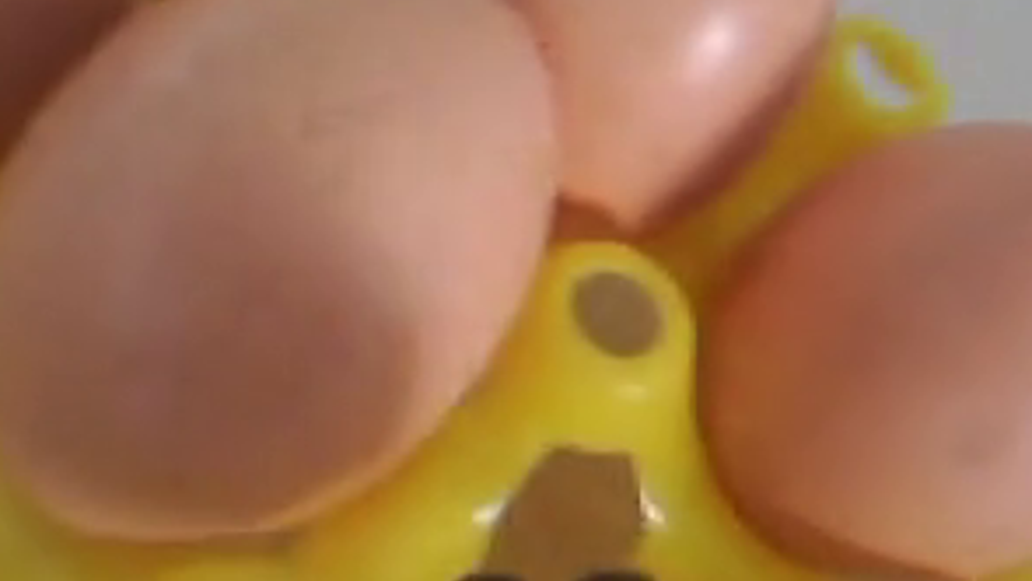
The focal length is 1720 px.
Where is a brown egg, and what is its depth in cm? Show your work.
Position in the image: (953, 344)
Edges: (951, 131), (951, 575)
Apparent size = 575 - 131 = 444 px
True size ≈ 4.1 cm
Distance from the camera = focal length × true size / apparent size = 1720 × 4.1 / 444 = 15.9 cm
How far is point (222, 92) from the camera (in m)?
0.125
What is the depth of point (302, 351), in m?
0.125
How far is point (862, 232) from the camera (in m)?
0.158
